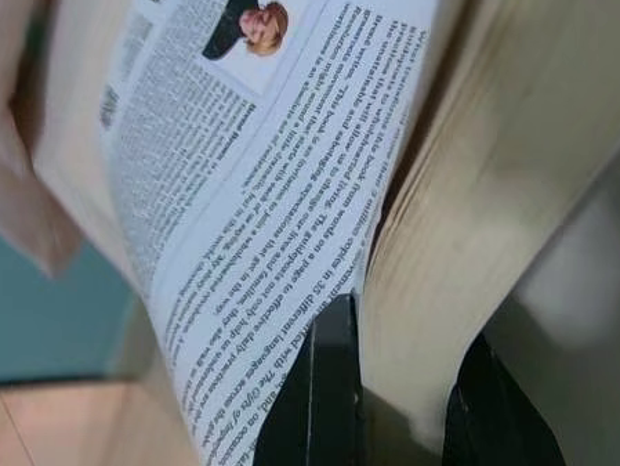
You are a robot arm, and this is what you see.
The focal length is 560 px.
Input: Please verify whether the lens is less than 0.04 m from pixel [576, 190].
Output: No.
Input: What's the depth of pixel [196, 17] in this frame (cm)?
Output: 17.7 cm.
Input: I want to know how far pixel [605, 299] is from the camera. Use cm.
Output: 8.9 cm.
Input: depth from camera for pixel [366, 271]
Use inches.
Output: 3.1 in.
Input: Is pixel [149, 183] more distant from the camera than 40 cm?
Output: No.
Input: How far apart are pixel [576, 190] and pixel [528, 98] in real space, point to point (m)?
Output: 0.012 m.
